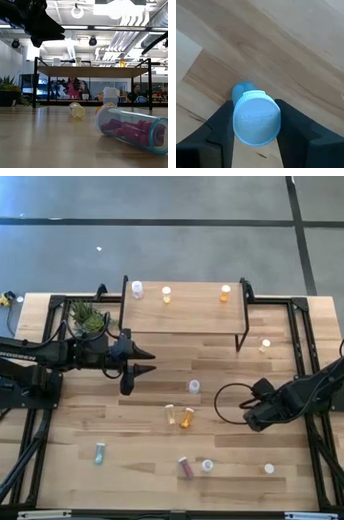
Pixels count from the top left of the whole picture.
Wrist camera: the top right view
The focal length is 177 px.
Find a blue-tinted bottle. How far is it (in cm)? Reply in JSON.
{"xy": [256, 117], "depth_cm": 8.7}
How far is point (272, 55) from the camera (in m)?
0.15
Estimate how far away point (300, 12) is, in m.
0.15
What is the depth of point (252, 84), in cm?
15.1
